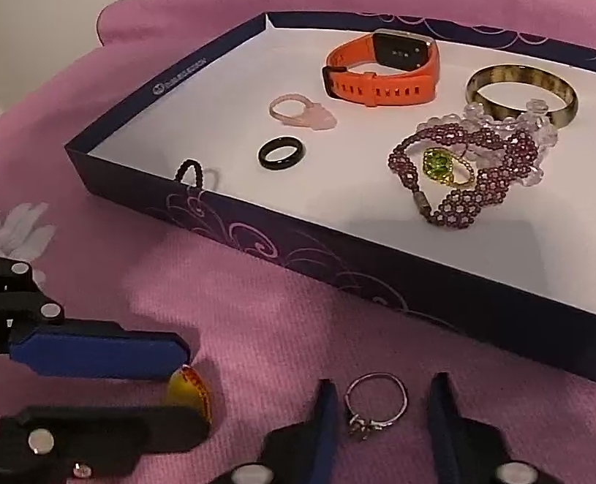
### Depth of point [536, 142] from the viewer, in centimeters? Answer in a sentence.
Relative to the camera, point [536, 142] sits at a depth of 16.1 centimeters.

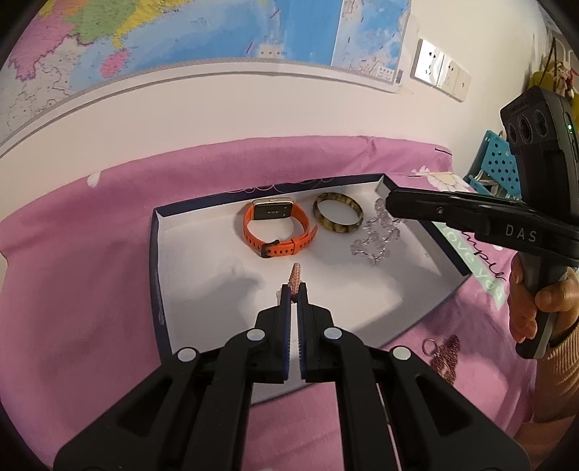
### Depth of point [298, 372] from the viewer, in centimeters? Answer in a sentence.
Relative to the camera, point [298, 372] sits at a depth of 13.9 centimeters.

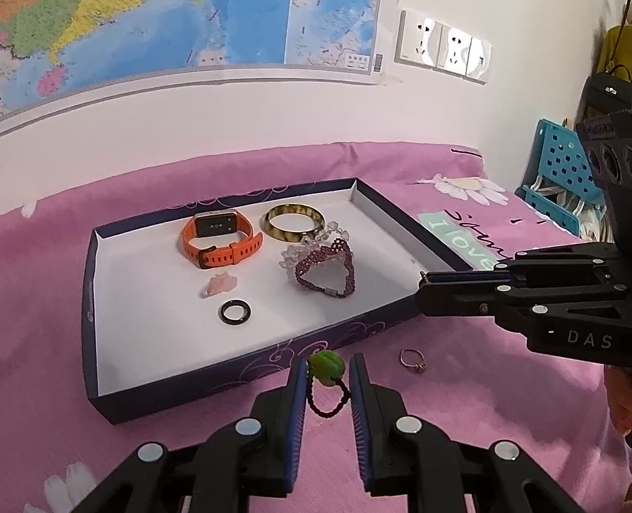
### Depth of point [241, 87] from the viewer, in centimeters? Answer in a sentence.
Relative to the camera, point [241, 87] sits at a depth of 34.3 centimeters.

